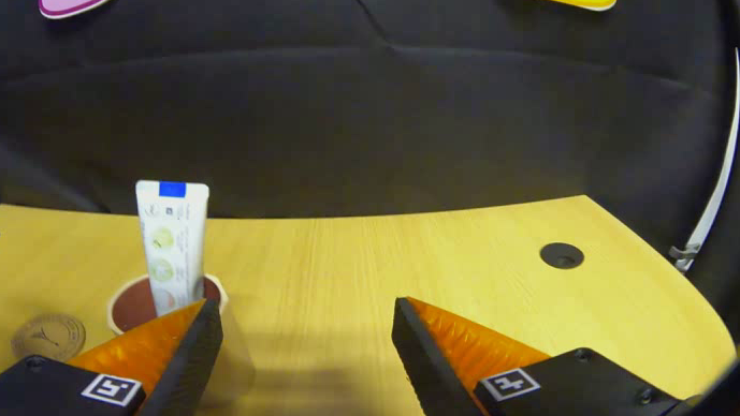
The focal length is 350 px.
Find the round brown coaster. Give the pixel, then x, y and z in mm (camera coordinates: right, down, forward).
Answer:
[48, 337], at (-285, 164, 199)

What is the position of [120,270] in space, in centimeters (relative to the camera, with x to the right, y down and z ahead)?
(-28.1, 9.8, 32.3)

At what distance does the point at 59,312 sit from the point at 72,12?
0.370 meters

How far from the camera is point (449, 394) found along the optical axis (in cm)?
8.7

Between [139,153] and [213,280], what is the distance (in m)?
0.277

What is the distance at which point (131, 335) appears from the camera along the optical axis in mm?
99

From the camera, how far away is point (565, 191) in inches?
18.27

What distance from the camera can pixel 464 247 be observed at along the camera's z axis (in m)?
0.384

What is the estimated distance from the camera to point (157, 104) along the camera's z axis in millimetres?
311

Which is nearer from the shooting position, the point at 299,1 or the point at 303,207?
the point at 299,1

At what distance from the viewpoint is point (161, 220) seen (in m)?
0.177

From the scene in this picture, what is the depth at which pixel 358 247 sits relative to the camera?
39.4cm

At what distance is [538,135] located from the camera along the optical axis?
1.294ft

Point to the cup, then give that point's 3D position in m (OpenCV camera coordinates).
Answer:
(131,306), at (-0.149, 0.082, 0.180)

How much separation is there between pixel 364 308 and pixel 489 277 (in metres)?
0.129

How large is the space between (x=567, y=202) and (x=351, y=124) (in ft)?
1.145

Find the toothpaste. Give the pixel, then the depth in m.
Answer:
(172, 239), 0.177 m

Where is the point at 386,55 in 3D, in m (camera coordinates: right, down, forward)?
(0.021, -0.168, 0.310)

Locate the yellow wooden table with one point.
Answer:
(321, 282)

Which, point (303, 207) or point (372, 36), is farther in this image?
point (303, 207)
